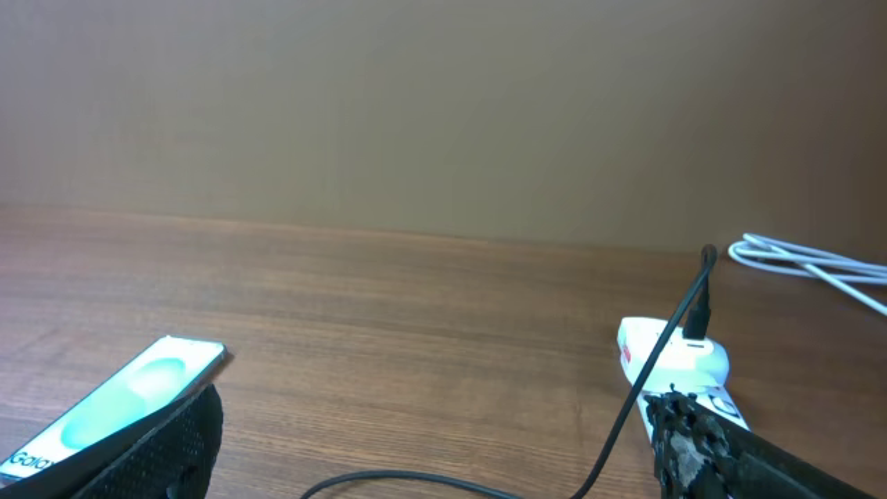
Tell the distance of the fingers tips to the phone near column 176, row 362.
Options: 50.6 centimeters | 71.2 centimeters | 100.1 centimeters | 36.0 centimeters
36.0 centimeters
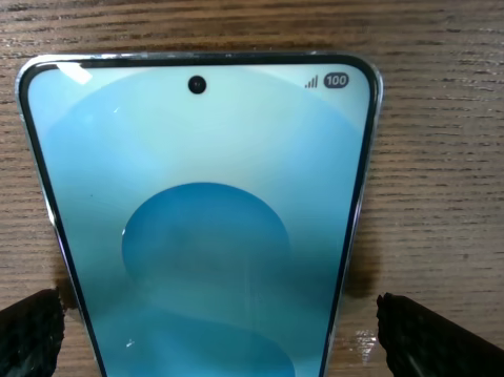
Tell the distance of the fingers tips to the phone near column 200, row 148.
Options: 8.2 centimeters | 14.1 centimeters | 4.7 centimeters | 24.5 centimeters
4.7 centimeters
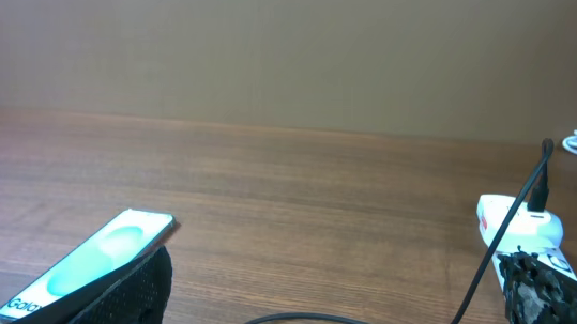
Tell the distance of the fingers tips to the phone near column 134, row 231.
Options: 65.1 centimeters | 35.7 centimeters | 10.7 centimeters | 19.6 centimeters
35.7 centimeters
